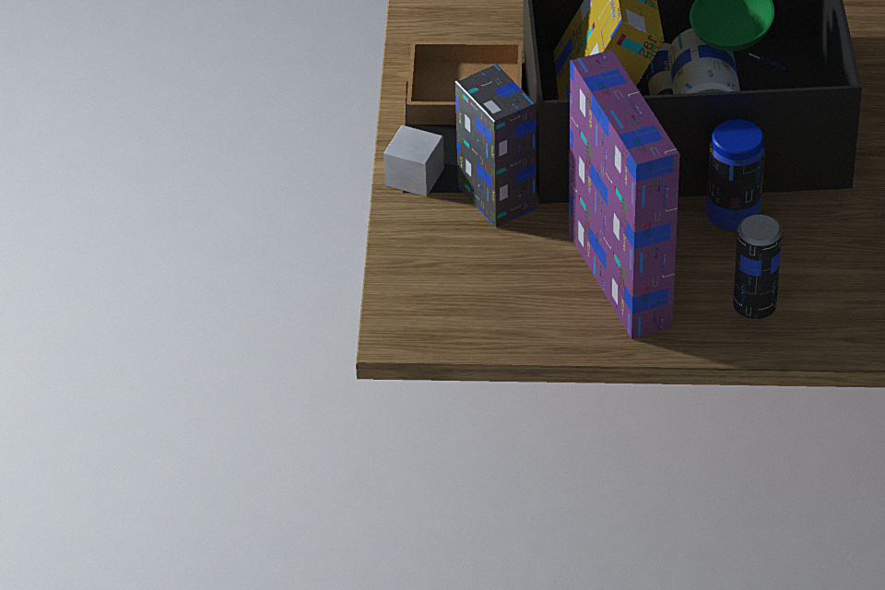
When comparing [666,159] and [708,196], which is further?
[708,196]

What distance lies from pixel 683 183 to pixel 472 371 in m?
0.399

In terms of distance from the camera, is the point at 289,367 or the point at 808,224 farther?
the point at 289,367

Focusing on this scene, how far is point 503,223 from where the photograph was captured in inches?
153.43

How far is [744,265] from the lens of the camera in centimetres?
370.7

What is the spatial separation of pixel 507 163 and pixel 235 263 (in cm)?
113.2

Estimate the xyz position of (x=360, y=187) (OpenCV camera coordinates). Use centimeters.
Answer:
(-13.2, -17.4, 499.7)

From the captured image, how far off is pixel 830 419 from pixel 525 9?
3.056ft

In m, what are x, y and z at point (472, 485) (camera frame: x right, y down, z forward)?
(0.044, 0.280, 4.535)

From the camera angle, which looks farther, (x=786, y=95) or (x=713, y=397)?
(x=713, y=397)

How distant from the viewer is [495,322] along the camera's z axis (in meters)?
3.776

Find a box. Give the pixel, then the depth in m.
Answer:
[496,145], 3.796 m

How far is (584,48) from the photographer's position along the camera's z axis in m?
3.923

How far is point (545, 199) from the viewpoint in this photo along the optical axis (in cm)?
391.9

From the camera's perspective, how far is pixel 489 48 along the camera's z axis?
13.446ft

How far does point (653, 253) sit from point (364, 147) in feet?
4.827

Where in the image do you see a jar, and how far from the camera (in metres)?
[735, 173], 3.804 metres

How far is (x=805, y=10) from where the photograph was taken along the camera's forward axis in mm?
4104

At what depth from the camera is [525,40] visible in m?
4.076
